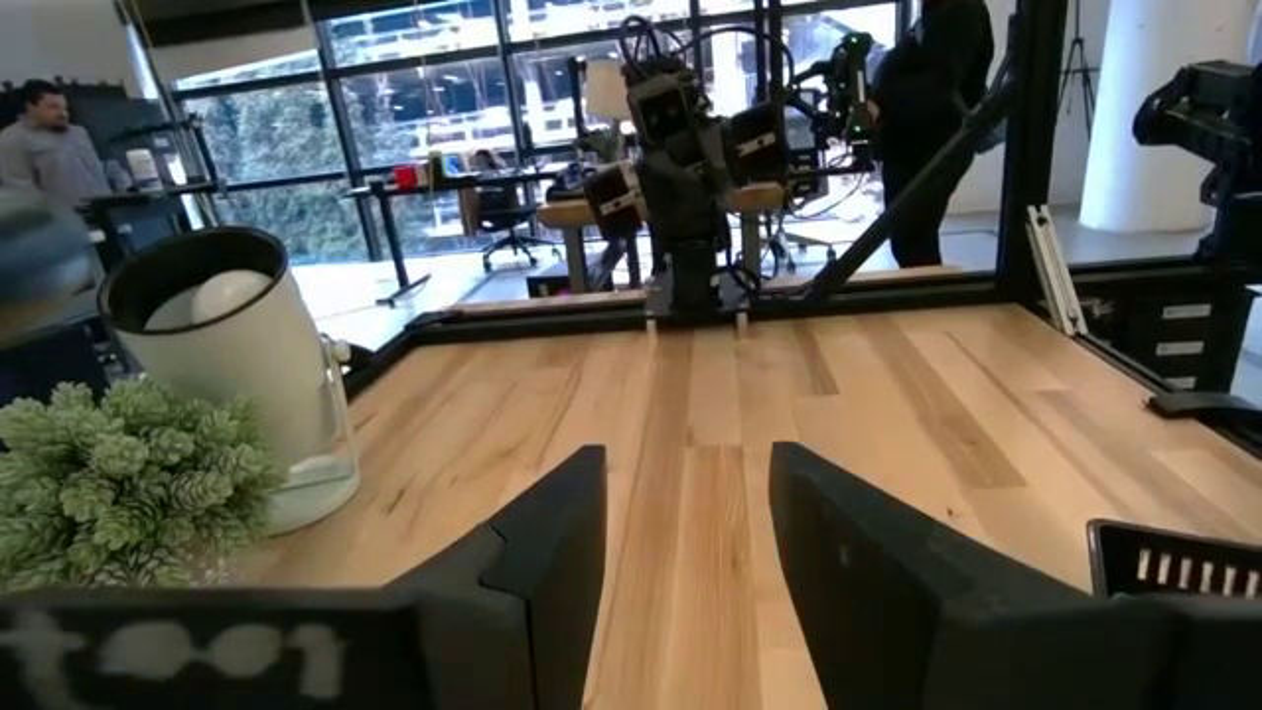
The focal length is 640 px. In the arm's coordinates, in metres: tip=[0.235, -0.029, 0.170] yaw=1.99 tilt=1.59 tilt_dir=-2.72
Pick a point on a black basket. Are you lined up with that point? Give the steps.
Black basket: pixel (1150, 561)
Where the gripper would land if lowered straight down: below the picture
Offset right in the picture ≈ 0.199 m
Offset up in the picture ≈ 0.132 m
Picture right, in the arm's axes = (cos(yaw), sin(yaw)) = (cos(1.99), sin(1.99)) = (-0.407, 0.913)
Picture up, in the arm's axes = (-sin(yaw), cos(yaw)) = (-0.913, -0.407)
Move = offset right × picture right + offset up × picture up = 0.199 × (-0.407, 0.913) + 0.132 × (-0.913, -0.407) = (-0.202, 0.128) m
New position = tip + move = (0.235, -0.029) + (-0.202, 0.128) = (0.033, 0.099) m
Length of the move = √((-0.202)² + 0.128²) = 0.239 m
Lined up (within 0.02 m)? 0.239 ≥ 0.02, so no
